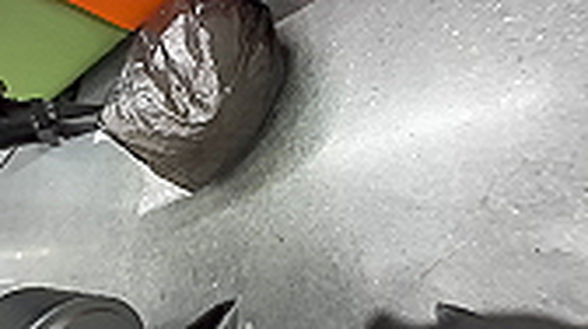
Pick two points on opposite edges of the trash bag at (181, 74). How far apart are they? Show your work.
Physical size: about 24.1 cm
Edge pixels: (130, 49), (264, 116)
Apparent size = sqrt((264 - 130)^2 + (116 - 49)^2) = 150 px
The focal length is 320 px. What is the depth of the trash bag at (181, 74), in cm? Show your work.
Depth = focal length * physical size / apparent size = 320 * 24.1 / 150 = 51.4 cm
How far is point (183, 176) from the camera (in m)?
0.565
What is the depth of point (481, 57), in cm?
43.1
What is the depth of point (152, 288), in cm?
75.7
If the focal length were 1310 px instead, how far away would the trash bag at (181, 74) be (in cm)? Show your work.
Depth = focal length * physical size / apparent size = 1310 * 24.1 / 150 = 210.5 cm
